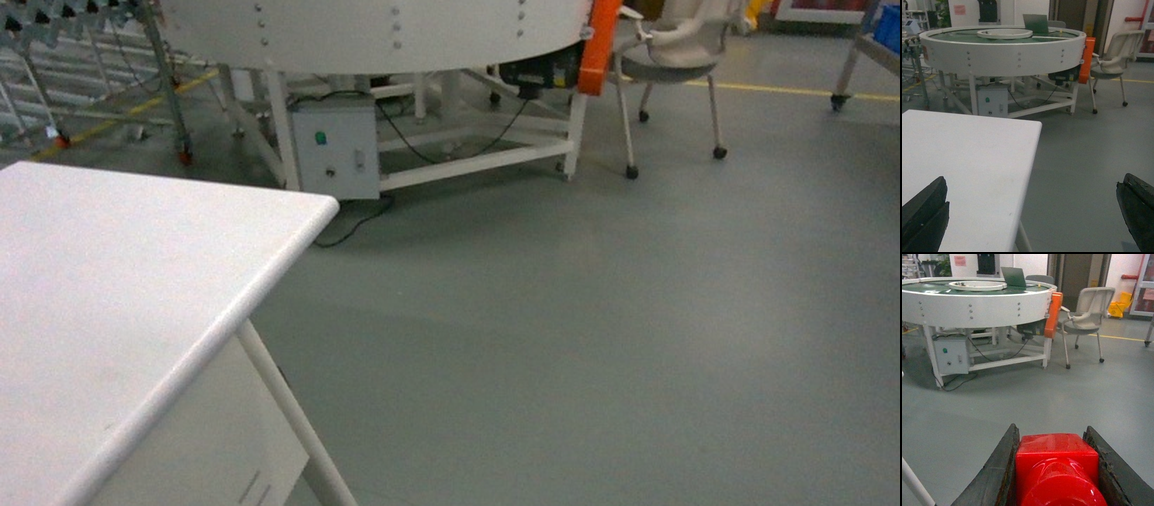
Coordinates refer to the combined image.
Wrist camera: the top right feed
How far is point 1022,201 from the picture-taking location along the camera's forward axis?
41.8 centimetres

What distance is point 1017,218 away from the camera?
0.377 m

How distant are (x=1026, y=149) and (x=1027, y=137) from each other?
0.206ft

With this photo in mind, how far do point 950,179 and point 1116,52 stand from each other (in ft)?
7.456

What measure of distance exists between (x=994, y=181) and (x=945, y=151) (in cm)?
17.9

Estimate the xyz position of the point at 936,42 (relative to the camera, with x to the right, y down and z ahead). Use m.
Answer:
(-0.713, -0.653, 1.639)

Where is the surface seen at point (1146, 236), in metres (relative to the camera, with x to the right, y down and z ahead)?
(0.046, 0.044, 0.084)

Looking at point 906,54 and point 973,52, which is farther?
point 906,54

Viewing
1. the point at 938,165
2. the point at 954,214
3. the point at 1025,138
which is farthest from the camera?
the point at 1025,138

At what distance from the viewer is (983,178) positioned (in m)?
0.460

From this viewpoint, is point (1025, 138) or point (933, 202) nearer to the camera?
point (933, 202)

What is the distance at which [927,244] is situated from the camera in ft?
0.262

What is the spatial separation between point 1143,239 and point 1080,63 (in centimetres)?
211.2

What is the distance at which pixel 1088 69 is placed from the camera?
2.071 m

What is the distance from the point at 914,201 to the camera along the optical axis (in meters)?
0.078

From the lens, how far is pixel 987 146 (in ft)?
1.861

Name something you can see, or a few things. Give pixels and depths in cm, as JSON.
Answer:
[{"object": "white table", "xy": [949, 152], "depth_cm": 54.4}]

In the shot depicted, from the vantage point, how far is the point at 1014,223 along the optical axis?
0.364 meters
